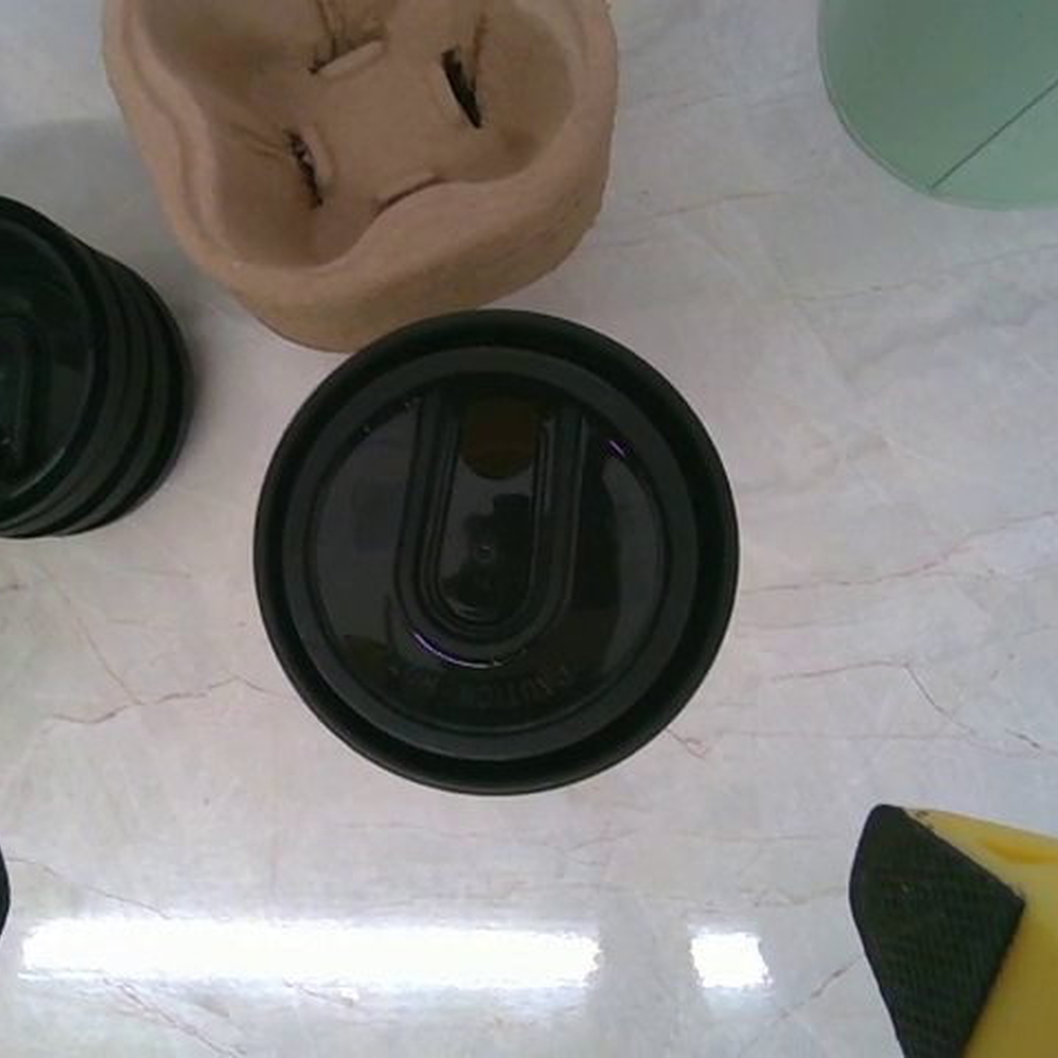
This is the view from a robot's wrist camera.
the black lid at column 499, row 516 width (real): 8.6 cm
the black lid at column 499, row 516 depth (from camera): 14.9 cm
